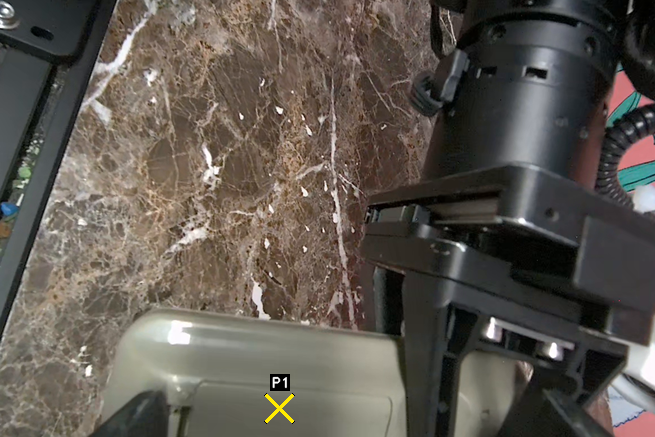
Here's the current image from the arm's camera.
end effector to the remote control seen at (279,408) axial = 0.6 cm
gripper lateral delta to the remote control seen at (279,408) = left by 1.7 cm
